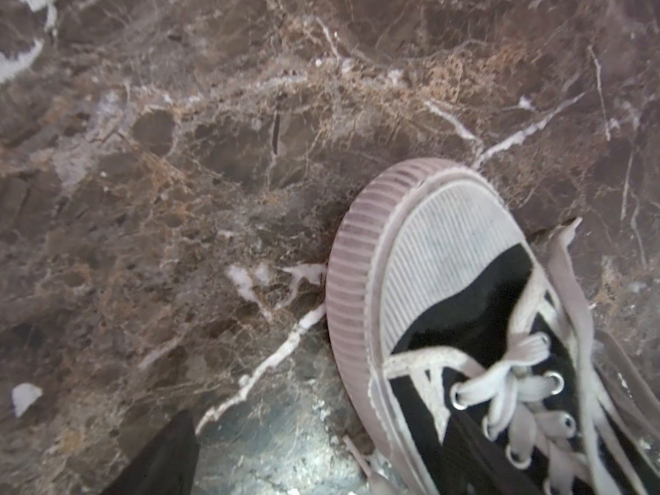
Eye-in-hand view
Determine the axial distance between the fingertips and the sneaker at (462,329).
4.0 cm.
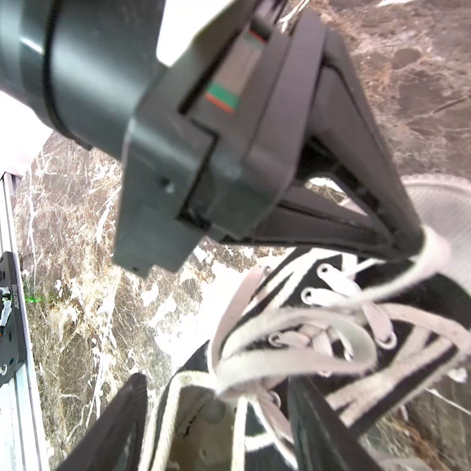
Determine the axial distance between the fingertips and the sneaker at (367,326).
3.0 cm.
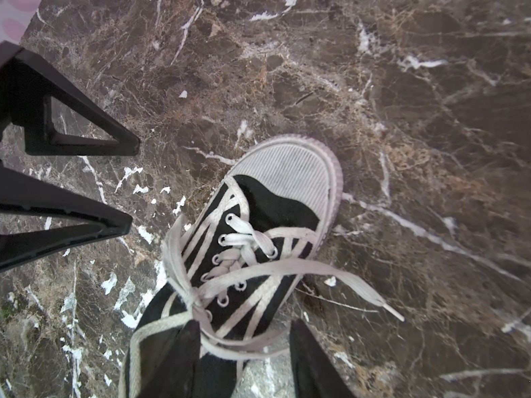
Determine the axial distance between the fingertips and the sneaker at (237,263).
6.2 cm.
